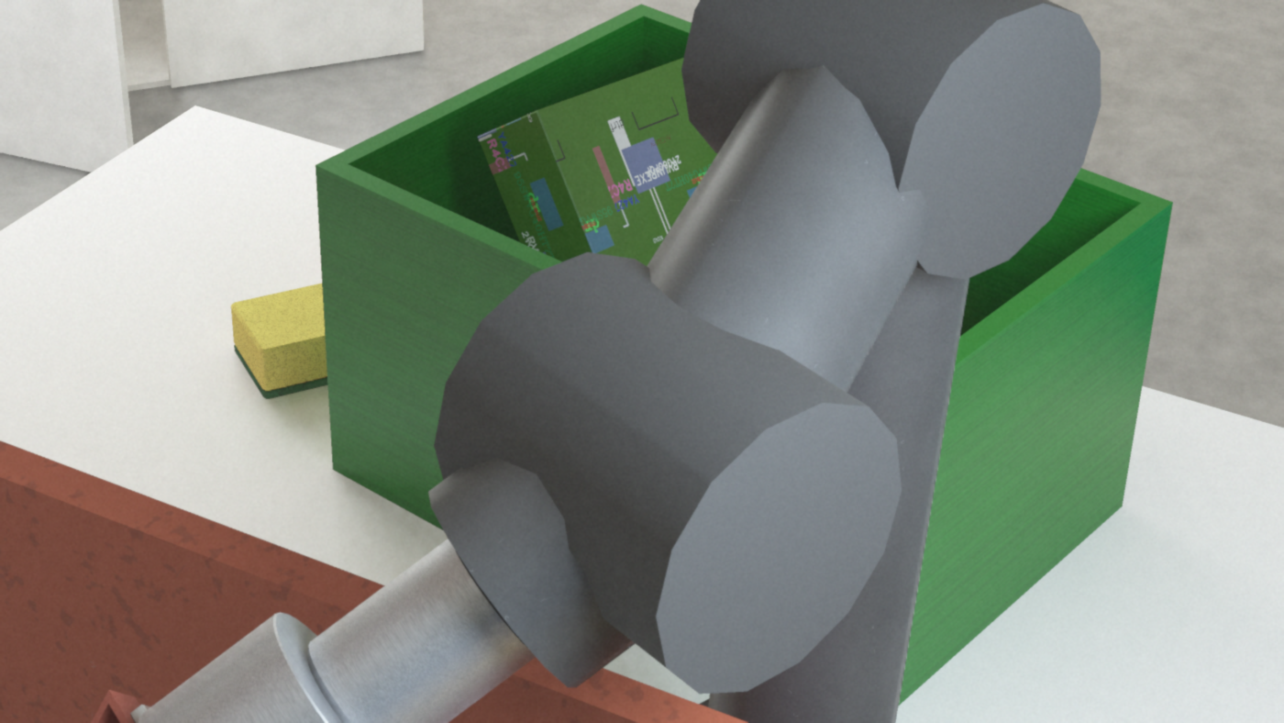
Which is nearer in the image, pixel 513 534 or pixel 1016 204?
pixel 513 534

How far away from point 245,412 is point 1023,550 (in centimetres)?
51.8

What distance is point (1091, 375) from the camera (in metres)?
1.394

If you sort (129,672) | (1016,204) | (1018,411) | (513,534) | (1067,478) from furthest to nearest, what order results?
1. (1067,478)
2. (1018,411)
3. (129,672)
4. (1016,204)
5. (513,534)

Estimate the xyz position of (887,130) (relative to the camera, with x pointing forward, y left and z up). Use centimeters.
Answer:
(85.6, -8.7, 8.2)

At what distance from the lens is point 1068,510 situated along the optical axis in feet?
4.740

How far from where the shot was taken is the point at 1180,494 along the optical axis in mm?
1527

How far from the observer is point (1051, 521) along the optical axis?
4.690 ft

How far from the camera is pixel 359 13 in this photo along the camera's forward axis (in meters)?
3.456

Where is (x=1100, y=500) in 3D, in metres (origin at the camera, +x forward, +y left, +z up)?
(1.480, -0.282, -0.086)

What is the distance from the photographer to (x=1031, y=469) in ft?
4.511

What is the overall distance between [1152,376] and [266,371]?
1532 millimetres

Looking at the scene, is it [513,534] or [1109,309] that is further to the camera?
[1109,309]

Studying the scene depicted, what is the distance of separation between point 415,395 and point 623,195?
17.3 cm

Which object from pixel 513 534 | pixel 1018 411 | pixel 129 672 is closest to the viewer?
pixel 513 534

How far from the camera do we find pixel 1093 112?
91.6 centimetres

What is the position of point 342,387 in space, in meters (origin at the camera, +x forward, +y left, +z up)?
(1.482, 0.185, -0.016)

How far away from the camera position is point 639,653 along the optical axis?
1384 mm

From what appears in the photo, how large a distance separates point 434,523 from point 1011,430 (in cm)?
36.9

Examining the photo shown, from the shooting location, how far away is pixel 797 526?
0.785 meters

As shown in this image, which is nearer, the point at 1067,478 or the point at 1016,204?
the point at 1016,204

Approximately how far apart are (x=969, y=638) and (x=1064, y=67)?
57.5 centimetres

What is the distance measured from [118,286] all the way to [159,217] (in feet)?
0.325
